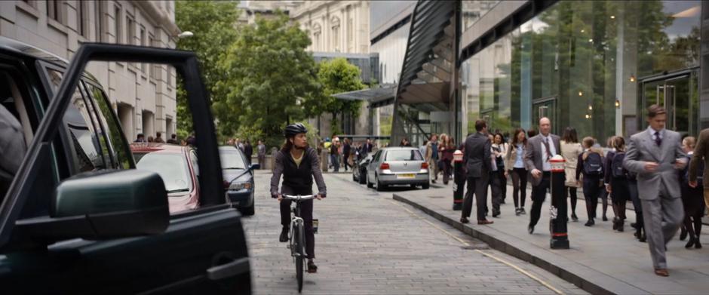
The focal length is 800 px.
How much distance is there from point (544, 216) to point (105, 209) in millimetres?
13492

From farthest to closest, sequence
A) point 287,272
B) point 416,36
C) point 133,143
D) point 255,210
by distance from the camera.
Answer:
point 416,36 > point 255,210 > point 287,272 > point 133,143

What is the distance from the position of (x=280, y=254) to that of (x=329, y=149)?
38579 mm

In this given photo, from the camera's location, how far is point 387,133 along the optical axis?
224 feet

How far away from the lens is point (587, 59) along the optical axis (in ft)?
68.8

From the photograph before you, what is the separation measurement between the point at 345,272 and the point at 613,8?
1331 centimetres

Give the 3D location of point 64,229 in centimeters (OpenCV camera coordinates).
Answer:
(-67, 19, 184)

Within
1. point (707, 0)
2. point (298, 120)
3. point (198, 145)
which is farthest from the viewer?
point (298, 120)

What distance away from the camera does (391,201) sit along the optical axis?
20.8m

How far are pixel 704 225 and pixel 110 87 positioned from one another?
11613 mm

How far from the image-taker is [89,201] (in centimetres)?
182

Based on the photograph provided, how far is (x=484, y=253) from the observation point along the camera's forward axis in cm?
1052

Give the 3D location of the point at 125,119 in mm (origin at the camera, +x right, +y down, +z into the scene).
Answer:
(-1249, -152, 4371)

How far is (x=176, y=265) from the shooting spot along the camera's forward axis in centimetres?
237

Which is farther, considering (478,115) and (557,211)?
(478,115)

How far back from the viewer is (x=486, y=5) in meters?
31.1

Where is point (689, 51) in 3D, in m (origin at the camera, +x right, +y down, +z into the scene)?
(6.35, -1.82, 15.21)

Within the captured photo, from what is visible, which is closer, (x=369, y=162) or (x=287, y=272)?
(x=287, y=272)

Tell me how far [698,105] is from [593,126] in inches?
230

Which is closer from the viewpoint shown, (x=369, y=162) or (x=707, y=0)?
(x=707, y=0)

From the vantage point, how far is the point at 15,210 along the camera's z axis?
1.95m

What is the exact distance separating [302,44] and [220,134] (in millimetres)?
10449

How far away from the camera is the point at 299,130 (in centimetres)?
830
